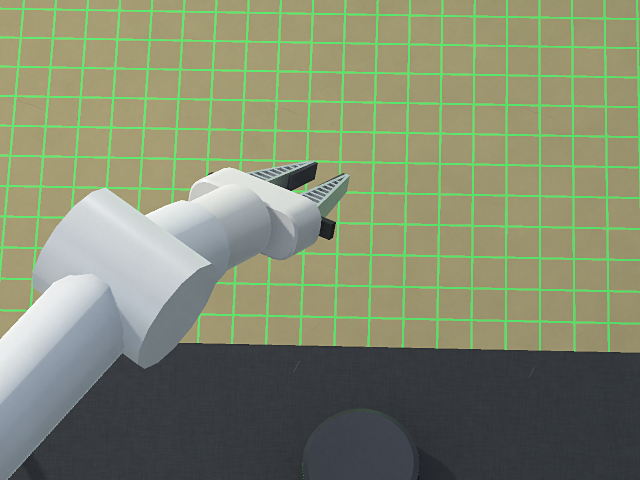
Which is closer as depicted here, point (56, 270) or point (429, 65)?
point (56, 270)

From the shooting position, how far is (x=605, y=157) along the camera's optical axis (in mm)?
2833

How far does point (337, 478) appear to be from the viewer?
1.781m

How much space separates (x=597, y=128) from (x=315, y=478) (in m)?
1.154

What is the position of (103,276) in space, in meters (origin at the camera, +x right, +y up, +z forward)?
(-0.123, -0.021, 1.400)

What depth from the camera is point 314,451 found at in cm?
178.9

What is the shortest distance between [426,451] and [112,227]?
48.7 cm

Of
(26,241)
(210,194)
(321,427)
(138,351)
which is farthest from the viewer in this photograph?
(26,241)

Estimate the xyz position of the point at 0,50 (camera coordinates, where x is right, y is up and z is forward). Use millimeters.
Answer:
(-377, 223, 2906)

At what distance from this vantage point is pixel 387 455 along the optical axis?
1786 millimetres

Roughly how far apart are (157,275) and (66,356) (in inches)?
2.74

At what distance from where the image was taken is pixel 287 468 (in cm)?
182.1

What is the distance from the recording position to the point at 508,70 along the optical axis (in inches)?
113.33

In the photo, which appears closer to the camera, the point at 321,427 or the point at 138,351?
the point at 138,351

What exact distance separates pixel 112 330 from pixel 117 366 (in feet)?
1.519

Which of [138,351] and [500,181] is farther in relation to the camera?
[500,181]

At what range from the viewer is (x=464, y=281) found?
9.119 ft

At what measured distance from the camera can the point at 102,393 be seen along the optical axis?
1.848 m

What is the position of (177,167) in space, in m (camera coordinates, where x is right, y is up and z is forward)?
(-0.164, 0.084, 2.843)

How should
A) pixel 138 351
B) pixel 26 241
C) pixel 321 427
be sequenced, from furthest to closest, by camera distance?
pixel 26 241 → pixel 321 427 → pixel 138 351

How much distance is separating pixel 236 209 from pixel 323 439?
1.109 feet

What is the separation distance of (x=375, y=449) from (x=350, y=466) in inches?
0.87

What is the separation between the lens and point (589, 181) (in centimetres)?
282.2
